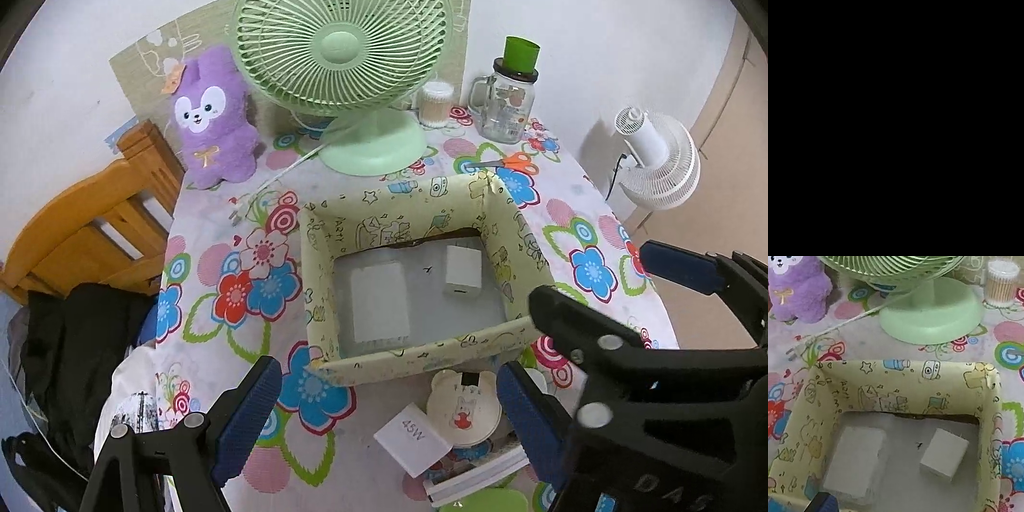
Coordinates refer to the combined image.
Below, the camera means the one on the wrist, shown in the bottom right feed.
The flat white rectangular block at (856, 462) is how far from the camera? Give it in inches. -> 11.1 inches
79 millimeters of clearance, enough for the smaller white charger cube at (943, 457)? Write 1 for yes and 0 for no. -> 1
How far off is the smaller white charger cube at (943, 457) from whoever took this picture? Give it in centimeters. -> 28.9 centimeters
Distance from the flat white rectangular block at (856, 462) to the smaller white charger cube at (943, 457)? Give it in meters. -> 0.090 meters
